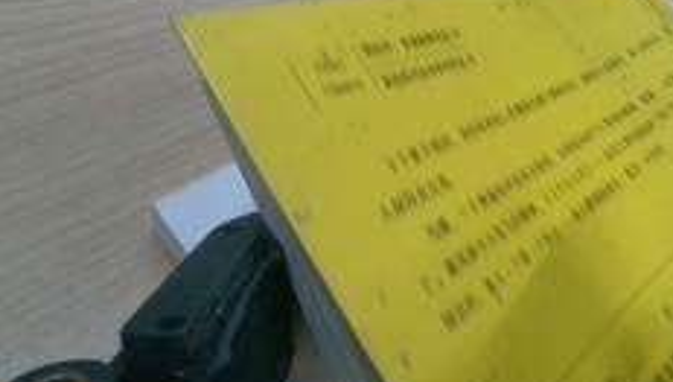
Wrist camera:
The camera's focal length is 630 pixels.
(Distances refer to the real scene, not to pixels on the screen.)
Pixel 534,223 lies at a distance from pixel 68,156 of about 96 millimeters.
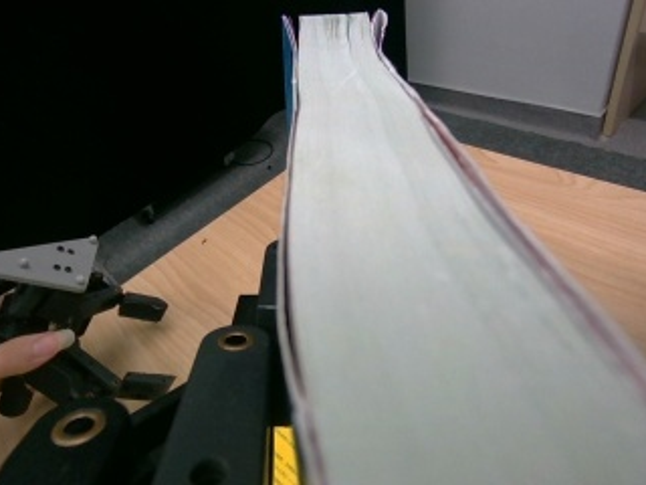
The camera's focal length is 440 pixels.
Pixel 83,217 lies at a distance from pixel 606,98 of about 1676 millimeters.
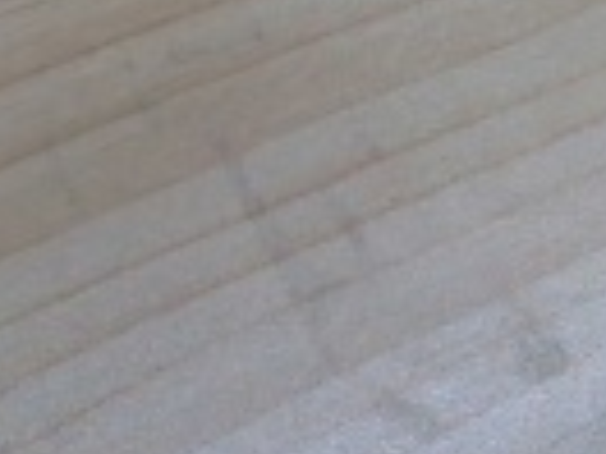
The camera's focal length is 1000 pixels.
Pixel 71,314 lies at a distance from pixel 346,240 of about 32 millimeters.
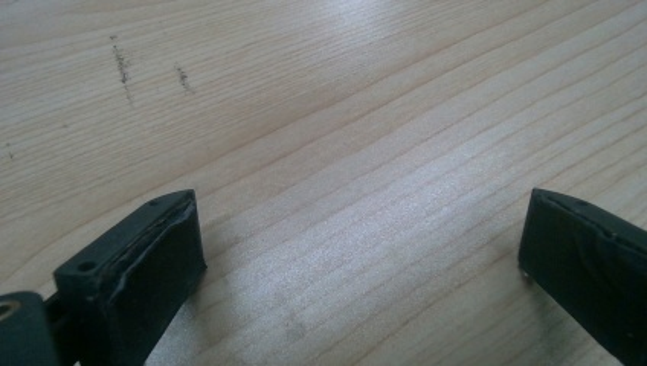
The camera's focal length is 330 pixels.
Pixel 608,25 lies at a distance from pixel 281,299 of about 175 millimeters.
